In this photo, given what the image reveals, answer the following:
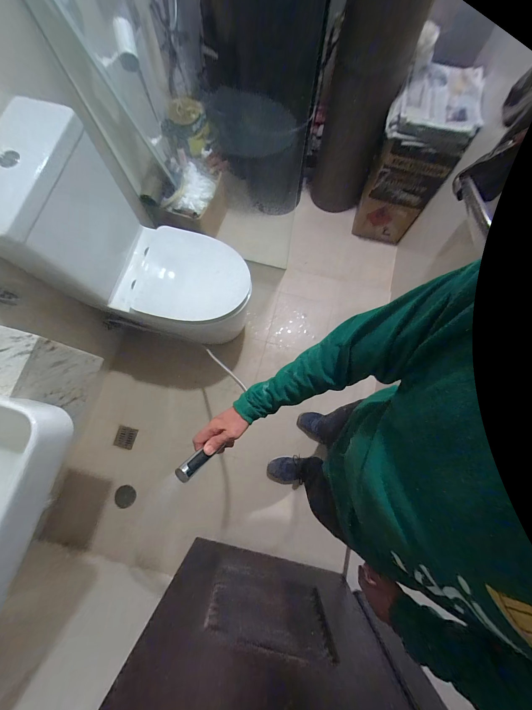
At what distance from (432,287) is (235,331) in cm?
113.3

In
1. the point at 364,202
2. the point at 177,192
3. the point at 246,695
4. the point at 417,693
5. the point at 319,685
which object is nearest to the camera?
the point at 246,695

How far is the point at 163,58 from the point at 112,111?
55.0cm

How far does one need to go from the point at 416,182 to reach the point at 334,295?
646mm

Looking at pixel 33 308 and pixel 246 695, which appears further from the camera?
pixel 33 308

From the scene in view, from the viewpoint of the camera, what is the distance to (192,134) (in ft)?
4.500

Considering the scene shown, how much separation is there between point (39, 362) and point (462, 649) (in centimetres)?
83.4

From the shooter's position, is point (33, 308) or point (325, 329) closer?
point (33, 308)

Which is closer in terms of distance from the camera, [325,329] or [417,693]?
[417,693]

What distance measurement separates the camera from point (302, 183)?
5.375 feet

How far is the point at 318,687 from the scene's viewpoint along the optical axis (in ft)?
2.003

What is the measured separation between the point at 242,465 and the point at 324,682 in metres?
0.774

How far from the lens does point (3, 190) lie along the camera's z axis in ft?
2.111

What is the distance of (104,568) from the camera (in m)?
1.043

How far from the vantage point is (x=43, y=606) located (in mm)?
876

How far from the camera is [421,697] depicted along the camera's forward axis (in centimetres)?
69.0

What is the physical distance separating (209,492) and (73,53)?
5.501 feet

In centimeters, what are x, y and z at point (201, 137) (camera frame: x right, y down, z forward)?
(-36.3, -121.5, 143.0)

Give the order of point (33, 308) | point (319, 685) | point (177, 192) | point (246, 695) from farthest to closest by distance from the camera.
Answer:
point (177, 192), point (33, 308), point (319, 685), point (246, 695)

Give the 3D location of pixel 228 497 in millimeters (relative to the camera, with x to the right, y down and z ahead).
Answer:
(-179, 685, 1232)

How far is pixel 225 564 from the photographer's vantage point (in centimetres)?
100.8

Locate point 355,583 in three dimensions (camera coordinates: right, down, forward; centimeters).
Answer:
(41.8, 106.1, 118.7)

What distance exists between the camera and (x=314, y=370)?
1.460 feet
